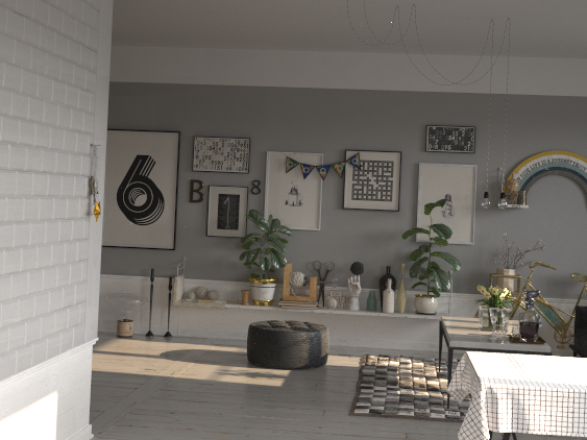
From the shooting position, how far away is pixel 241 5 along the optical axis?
24.0 ft

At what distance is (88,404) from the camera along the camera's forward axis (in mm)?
5557

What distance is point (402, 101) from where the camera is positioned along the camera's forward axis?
934 centimetres

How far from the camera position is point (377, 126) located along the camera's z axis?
9373 millimetres

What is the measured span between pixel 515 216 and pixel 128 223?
397cm

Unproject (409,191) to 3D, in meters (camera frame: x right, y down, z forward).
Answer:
(1.18, -0.29, 9.35)

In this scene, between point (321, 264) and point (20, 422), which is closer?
point (20, 422)

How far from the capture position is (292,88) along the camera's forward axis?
946 centimetres

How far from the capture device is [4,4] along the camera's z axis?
406 cm

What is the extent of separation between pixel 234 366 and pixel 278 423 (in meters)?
2.00

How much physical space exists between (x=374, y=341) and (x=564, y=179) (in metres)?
2.50

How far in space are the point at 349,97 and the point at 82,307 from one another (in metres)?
4.80

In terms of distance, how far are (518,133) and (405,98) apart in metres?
1.19

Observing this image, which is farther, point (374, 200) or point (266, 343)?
point (374, 200)

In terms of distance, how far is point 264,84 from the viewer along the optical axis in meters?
9.50

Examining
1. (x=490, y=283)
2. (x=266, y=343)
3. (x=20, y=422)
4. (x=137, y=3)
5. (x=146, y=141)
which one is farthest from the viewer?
(x=146, y=141)

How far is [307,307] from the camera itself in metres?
9.18

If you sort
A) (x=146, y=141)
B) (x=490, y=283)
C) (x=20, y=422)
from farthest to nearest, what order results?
(x=146, y=141) > (x=490, y=283) > (x=20, y=422)

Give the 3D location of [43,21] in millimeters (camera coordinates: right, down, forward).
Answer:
(-1222, -971, 4486)

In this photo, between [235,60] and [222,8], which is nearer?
[222,8]

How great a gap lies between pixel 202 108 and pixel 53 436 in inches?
202

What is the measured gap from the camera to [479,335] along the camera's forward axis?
6999mm

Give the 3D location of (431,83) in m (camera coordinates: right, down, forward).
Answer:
(1.40, -1.38, 9.31)
